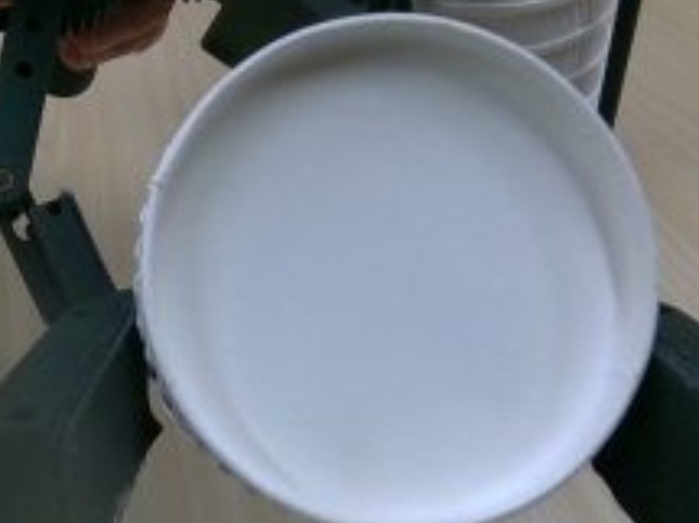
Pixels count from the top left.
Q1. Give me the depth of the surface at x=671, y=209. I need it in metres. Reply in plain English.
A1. Roughly 0.300m from the viewpoint.

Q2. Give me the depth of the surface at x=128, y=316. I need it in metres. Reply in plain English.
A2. Roughly 0.088m from the viewpoint.

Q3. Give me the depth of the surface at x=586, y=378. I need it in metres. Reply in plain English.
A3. Roughly 0.084m from the viewpoint.

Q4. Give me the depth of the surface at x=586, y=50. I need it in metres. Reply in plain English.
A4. Roughly 0.236m from the viewpoint.

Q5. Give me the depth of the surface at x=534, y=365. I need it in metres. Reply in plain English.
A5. Roughly 0.084m from the viewpoint.

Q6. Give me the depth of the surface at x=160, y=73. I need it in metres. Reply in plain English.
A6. Roughly 0.426m from the viewpoint.

